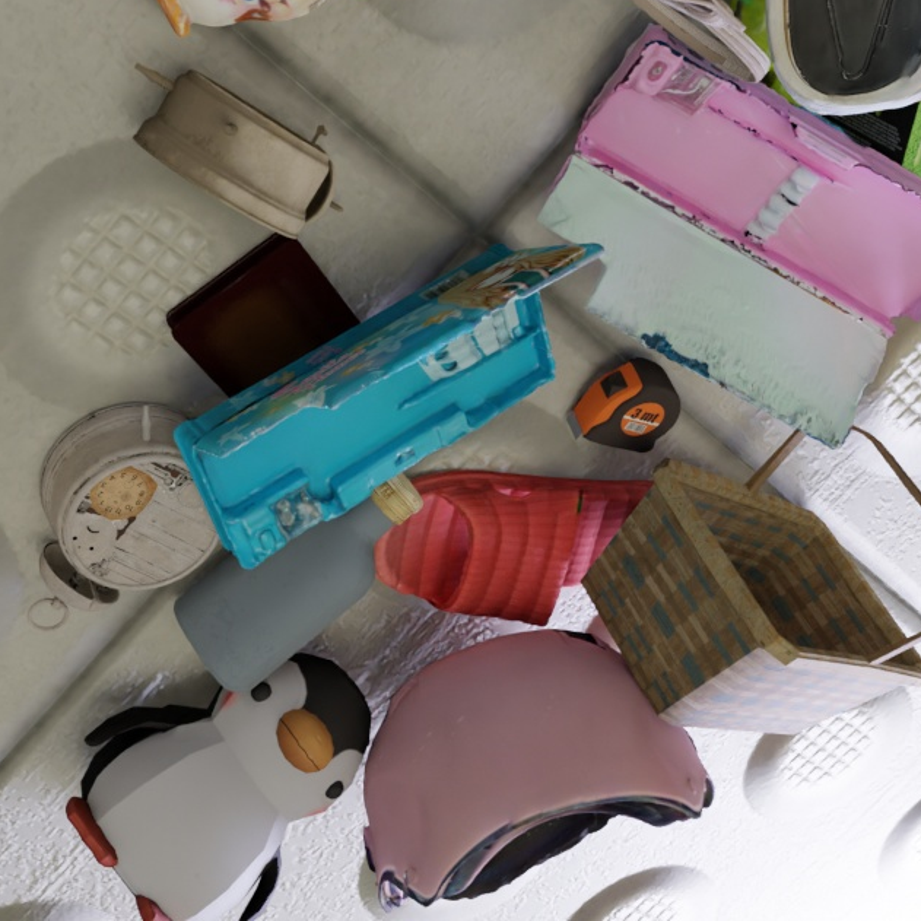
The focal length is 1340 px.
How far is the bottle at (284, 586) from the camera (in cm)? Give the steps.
Opposite edges: (196, 655), (415, 488)
True size across the view ≈ 16.7 cm
Size in pixels = √((415 − 196)² + (655 − 488)²) = 275 px
Depth = focal length × true size ÷ size in pixels = 1340 × 16.7 ÷ 275 = 81.4 cm
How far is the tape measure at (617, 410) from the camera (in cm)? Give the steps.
Opposite edges: (654, 361), (581, 438)
True size across the view ≈ 6.8 cm
Size in pixels = √((654 − 581)² + (438 − 361)²) = 106 px
Depth = focal length × true size ÷ size in pixels = 1340 × 6.8 ÷ 106 = 86.0 cm
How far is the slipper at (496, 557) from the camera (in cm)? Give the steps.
Opposite edges: (377, 578), (649, 482)
True size across the view ≈ 19.1 cm
Size in pixels = √((649 − 377)² + (578 − 482)²) = 288 px
Depth = focal length × true size ÷ size in pixels = 1340 × 19.1 ÷ 288 = 88.9 cm
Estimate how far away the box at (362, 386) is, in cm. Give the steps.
Opposite edges: (193, 484), (600, 253)
True size across the view ≈ 25.5 cm
Size in pixels = √((600 − 193)² + (484 − 253)²) = 468 px
Depth = focal length × true size ÷ size in pixels = 1340 × 25.5 ÷ 468 = 73.0 cm
